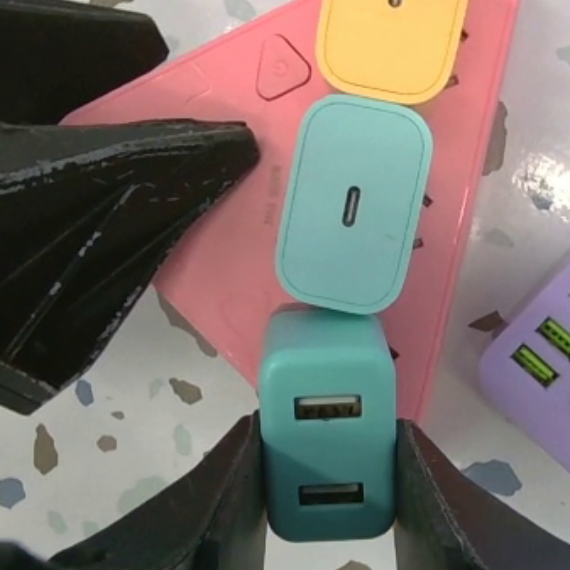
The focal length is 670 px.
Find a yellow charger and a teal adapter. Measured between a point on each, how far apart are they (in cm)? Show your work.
Yellow charger: pixel (394, 7), depth ≈ 12.6 cm
Teal adapter: pixel (327, 379), depth ≈ 12.2 cm
Offset across the image ≈ 7.2 cm
Depth offset = 12.6 − 12.2 = 0.4 cm
Distance = √(offset across the image² + depth offset²) = √(7.2² + 0.4²) = 7.2 cm
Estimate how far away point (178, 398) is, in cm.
23.6
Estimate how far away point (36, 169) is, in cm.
12.1
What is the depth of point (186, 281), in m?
0.181
